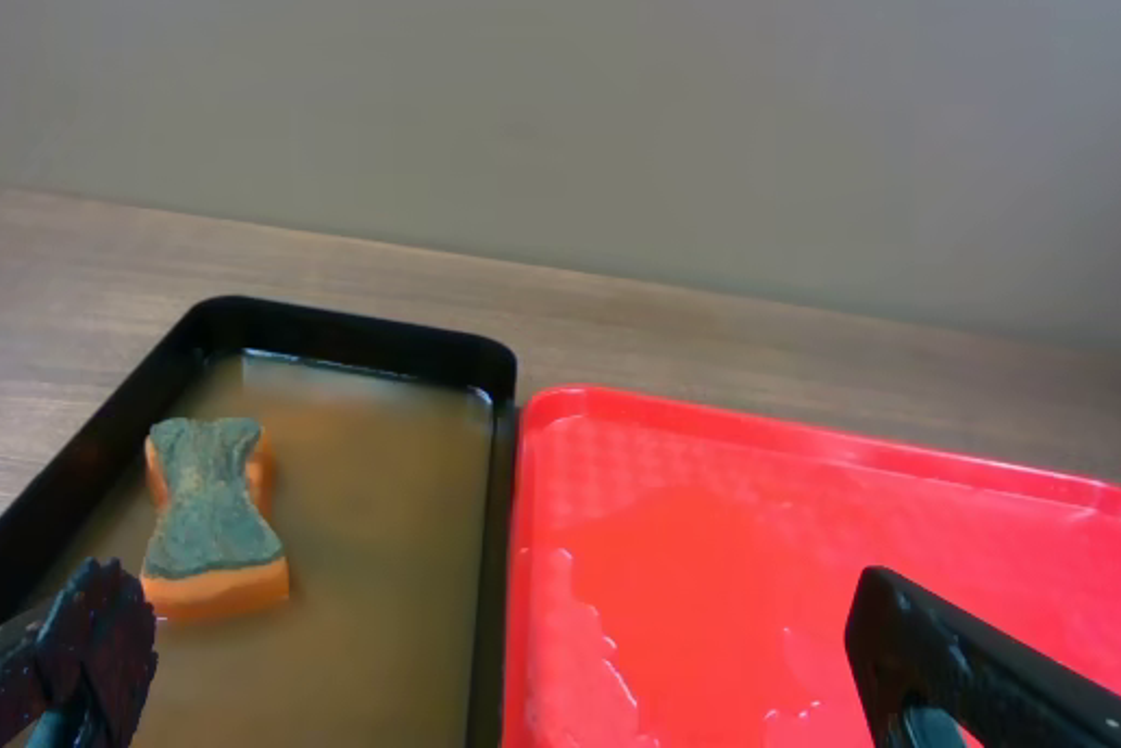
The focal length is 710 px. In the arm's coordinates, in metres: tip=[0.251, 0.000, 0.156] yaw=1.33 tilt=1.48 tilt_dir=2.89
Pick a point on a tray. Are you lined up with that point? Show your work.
Tray: at (383, 355)
Spot straight below the gripper: below the image
Error right in the image ≈ -0.047 m
Error up in the image ≈ 0.299 m
Image right, in the arm's axes = (cos(yaw), sin(yaw)) = (cos(1.33), sin(1.33)) = (0.238, 0.971)
Image up, in the arm's axes = (-sin(yaw), cos(yaw)) = (-0.971, 0.238)
Move = error right × image right + error up × image up = -0.047 × (0.238, 0.971) + 0.299 × (-0.971, 0.238) = (-0.302, 0.026) m
New position = tip + move = (0.251, 0.000) + (-0.302, 0.026) = (-0.051, 0.026) m
Distance to move = √((-0.302)² + 0.026²) = 0.303 m
Lined up (within 0.02 m)? 0.303 ≥ 0.02, so no
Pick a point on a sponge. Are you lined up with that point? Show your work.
Sponge: at (216, 575)
Spot straight below the gripper: below the image
Error right in the image ≈ -0.083 m
Error up in the image ≈ 0.116 m
Image right, in the arm's axes = (cos(yaw), sin(yaw)) = (cos(1.33), sin(1.33)) = (0.238, 0.971)
Image up, in the arm's axes = (-sin(yaw), cos(yaw)) = (-0.971, 0.238)
Move = error right × image right + error up × image up = -0.083 × (0.238, 0.971) + 0.116 × (-0.971, 0.238) = (-0.132, -0.053) m
New position = tip + move = (0.251, 0.000) + (-0.132, -0.053) = (0.119, -0.053) m
Distance to move = √((-0.132)² + (-0.053)²) = 0.142 m
Lined up (within 0.02 m)? 0.142 ≥ 0.02, so no
